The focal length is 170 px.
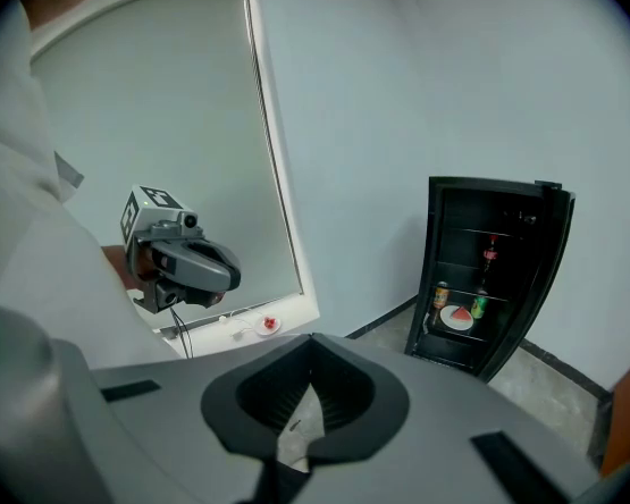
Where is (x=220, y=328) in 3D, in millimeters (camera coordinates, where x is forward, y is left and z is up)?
(893, 558, -453)

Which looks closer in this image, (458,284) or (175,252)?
(175,252)

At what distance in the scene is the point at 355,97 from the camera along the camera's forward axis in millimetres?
638

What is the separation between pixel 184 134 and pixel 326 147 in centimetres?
63.4

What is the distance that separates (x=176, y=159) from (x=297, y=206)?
0.59m

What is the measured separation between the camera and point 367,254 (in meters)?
0.92

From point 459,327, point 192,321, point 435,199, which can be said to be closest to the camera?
point 435,199

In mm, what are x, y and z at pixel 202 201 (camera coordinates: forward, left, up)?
(690, 513, 232)

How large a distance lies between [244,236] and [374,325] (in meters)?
1.03

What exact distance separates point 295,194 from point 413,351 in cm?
91.8

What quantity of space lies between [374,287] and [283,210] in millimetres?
704

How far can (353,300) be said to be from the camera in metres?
0.99

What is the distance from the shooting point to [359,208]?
81.7 centimetres

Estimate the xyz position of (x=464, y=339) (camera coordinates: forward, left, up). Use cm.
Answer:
(61.2, -72.0, -42.2)

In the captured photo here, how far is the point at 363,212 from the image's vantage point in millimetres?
833

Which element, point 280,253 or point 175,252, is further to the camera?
point 280,253

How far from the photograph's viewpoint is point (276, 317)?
93.3 centimetres

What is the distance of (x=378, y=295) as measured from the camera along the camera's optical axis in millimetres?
1062

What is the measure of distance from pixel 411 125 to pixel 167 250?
119.4cm

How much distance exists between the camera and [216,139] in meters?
0.62

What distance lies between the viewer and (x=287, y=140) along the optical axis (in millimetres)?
608

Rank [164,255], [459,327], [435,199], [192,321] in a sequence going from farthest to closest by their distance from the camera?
[192,321] → [459,327] → [435,199] → [164,255]
